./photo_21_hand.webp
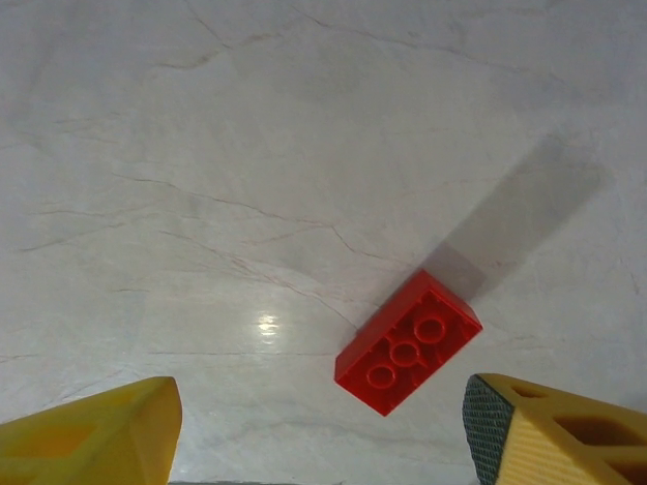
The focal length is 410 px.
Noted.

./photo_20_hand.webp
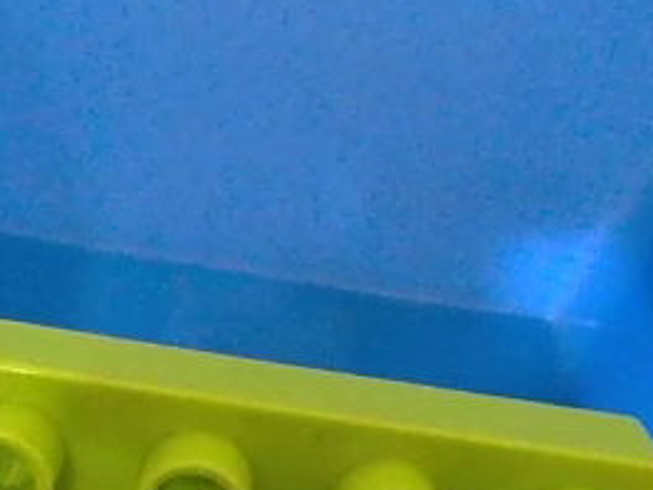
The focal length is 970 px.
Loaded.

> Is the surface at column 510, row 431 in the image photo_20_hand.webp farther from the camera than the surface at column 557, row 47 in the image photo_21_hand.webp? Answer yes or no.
No
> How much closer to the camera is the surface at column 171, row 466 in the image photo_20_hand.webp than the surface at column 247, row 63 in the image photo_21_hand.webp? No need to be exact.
9 cm
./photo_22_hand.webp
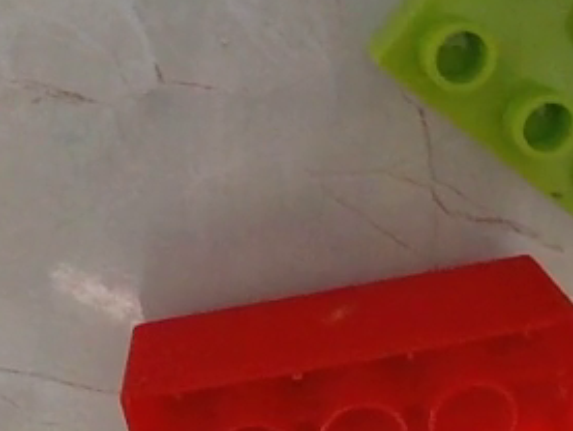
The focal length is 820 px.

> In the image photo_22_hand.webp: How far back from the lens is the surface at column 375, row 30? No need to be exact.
12 cm
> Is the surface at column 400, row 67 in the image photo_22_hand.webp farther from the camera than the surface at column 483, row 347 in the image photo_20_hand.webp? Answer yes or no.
No
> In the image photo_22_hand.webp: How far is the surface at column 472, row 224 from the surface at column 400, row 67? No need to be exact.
3 cm
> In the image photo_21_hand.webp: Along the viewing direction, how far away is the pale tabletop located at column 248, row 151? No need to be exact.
18 cm
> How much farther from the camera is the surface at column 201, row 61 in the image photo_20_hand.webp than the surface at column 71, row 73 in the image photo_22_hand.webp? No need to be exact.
5 cm
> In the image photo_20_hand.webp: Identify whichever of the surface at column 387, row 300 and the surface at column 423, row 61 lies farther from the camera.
The surface at column 387, row 300
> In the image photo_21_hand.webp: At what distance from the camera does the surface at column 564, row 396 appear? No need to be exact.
8 cm
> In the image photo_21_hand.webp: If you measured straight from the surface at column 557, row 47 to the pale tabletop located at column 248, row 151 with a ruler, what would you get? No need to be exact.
13 cm
